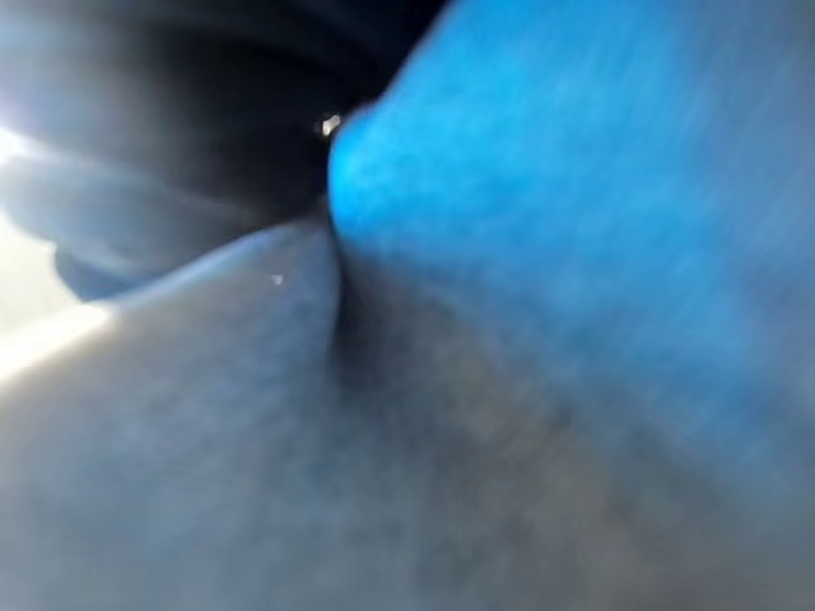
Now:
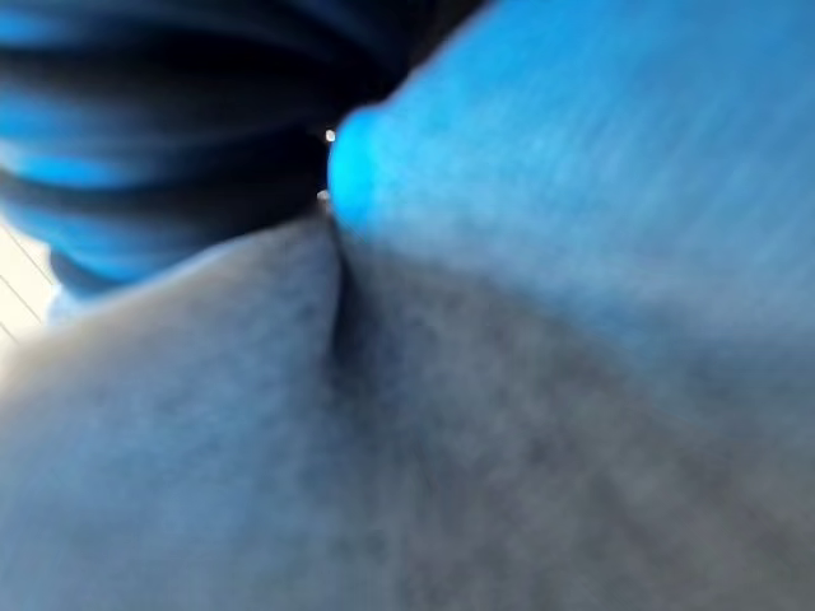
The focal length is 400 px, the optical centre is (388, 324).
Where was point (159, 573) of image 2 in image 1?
out of view
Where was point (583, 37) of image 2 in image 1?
out of view
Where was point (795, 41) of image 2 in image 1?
out of view
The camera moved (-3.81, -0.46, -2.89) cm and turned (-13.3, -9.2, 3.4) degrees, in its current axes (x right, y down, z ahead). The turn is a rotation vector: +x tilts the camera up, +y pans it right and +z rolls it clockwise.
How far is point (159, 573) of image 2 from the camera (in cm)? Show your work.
Same point in image 1: out of view, so can't triangulate
Depth ≈ 3.6 cm
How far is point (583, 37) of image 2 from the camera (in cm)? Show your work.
Same point in image 1: out of view, so can't triangulate
Depth ≈ 4.2 cm
